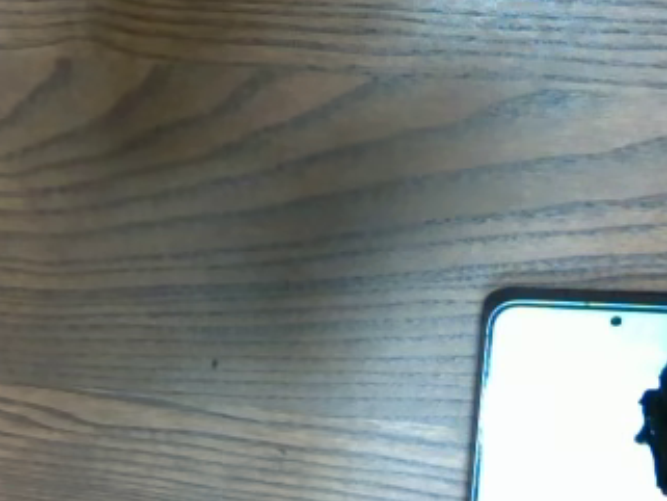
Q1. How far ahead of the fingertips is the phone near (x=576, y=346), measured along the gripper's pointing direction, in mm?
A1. 94 mm

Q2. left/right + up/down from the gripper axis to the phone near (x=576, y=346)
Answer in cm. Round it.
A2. Right: 9 cm; down: 7 cm

